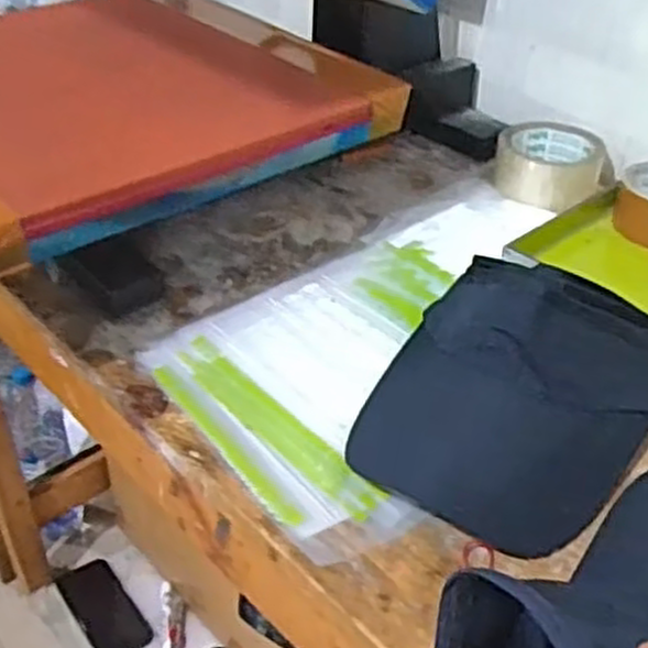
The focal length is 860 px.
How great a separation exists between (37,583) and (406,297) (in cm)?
88.0

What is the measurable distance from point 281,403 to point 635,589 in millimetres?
295

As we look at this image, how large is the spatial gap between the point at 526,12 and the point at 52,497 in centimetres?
92.7

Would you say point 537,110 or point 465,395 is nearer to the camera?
point 465,395

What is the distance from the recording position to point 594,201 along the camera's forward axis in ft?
2.550

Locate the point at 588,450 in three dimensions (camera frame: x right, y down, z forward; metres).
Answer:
(0.165, 0.079, 0.544)

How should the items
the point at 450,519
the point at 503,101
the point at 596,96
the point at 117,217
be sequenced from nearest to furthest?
the point at 450,519, the point at 117,217, the point at 596,96, the point at 503,101

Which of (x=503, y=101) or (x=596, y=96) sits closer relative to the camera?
(x=596, y=96)

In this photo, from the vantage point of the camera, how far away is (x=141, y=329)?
660 millimetres

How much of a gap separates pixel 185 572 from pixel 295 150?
83.1 cm

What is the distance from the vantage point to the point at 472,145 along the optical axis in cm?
92.5

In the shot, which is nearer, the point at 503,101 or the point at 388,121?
the point at 388,121

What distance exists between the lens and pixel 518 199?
32.34 inches

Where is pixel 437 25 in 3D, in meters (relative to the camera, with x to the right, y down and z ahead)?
(0.118, -0.311, 0.896)

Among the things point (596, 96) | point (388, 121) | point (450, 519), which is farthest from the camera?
point (596, 96)

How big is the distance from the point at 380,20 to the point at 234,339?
0.370m

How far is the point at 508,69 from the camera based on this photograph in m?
0.902

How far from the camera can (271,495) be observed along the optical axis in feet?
1.731

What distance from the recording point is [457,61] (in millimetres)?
906

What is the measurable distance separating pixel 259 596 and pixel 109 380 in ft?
0.592

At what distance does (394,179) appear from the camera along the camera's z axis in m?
0.879

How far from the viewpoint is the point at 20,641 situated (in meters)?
1.282

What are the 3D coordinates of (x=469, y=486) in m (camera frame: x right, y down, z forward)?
(0.086, 0.097, 0.517)
